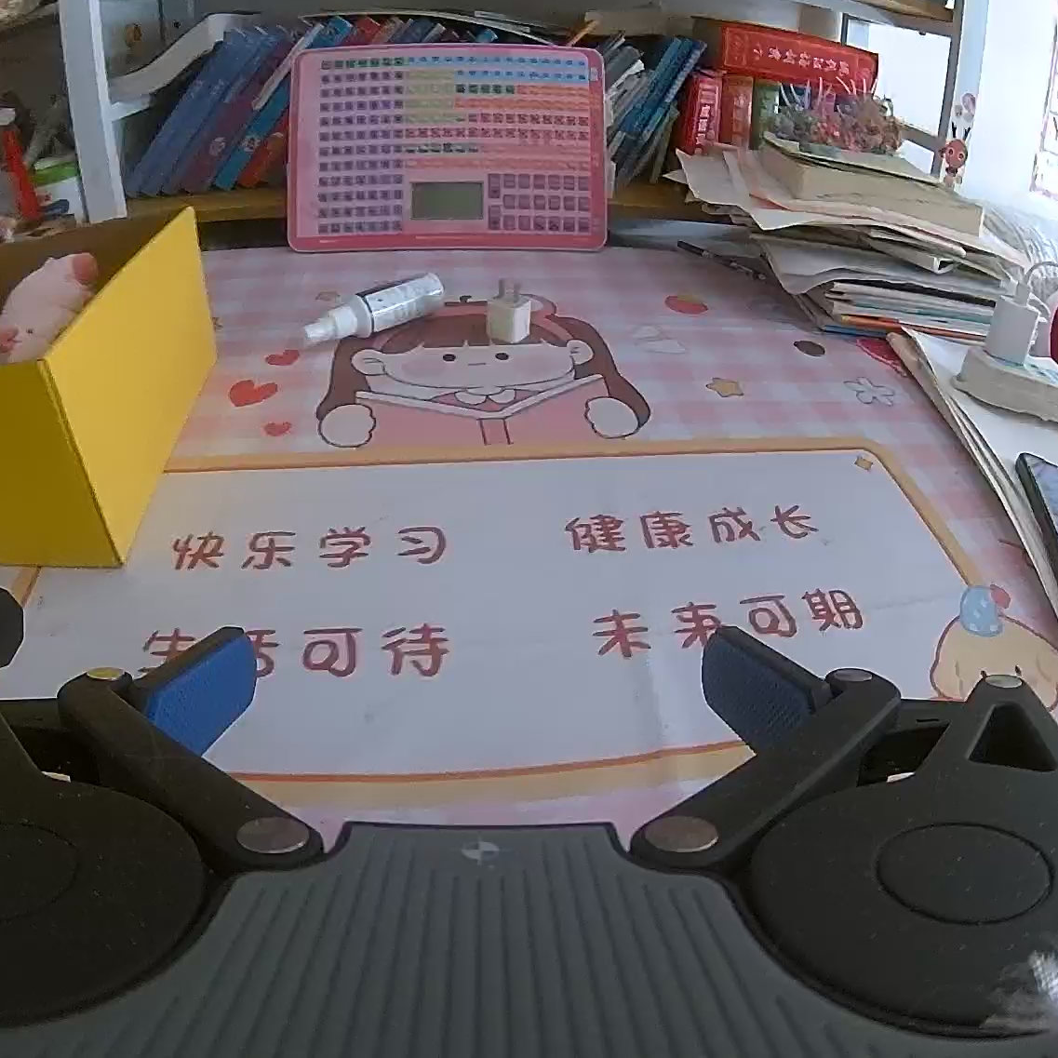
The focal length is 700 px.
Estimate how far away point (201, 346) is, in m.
0.450
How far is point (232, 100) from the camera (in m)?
0.665
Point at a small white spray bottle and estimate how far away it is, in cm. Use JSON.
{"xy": [374, 307], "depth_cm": 49.4}
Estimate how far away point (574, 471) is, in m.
0.388
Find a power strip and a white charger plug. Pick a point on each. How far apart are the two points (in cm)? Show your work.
Power strip: at (1044, 388), depth ≈ 41.0 cm
White charger plug: at (509, 314), depth ≈ 49.8 cm
Difference in the image plane ≈ 42.8 cm
Depth difference = 49.8 - 41.0 = 8.8 cm
Total distance = √(difference in the image plane² + depth difference²) = √(42.8² + 8.8²) = 43.7 cm
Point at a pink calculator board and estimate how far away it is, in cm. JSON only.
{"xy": [448, 151], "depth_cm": 64.1}
